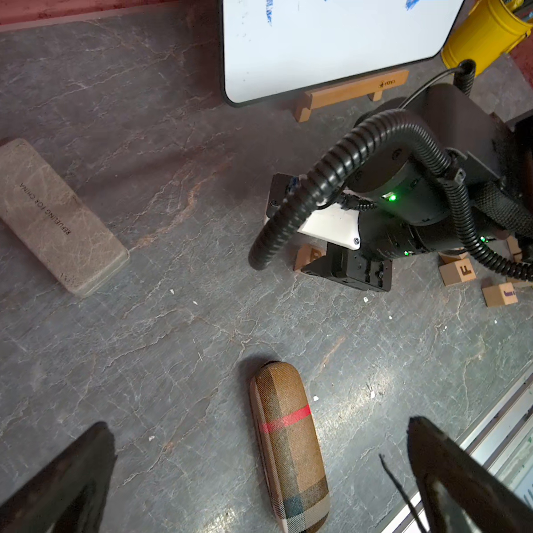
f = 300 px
Query: What up/down adjustment of the end effector, in its own frame, centers it on the whiteboard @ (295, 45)?
[1] 14.6 centimeters up [2] 14.6 centimeters down
Result: [1]
Query: Where does the whiteboard sit laterally compared with the fingertips?
[1] 4.2 centimeters right [2] 4.2 centimeters left
Result: [1]
Query: Still short of the whiteboard after the jaws advance 20 centimeters straight ahead?
[1] No [2] Yes
Result: [2]
